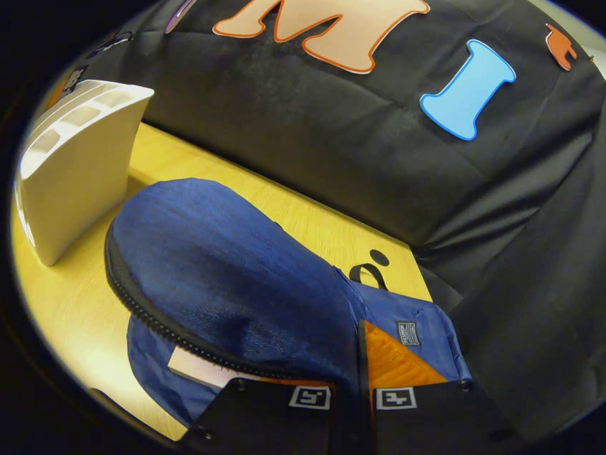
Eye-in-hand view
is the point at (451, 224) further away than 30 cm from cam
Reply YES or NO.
YES.
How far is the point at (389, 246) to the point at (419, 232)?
10.2 cm.
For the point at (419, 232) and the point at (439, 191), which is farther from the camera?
The point at (419, 232).
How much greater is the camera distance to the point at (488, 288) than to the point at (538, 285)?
18.2 cm.
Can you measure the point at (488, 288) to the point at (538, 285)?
19.8 cm.
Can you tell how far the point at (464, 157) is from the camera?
41.2 cm.
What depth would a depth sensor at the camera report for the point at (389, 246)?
56.0 cm.
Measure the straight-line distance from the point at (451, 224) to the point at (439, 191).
13.0 cm.
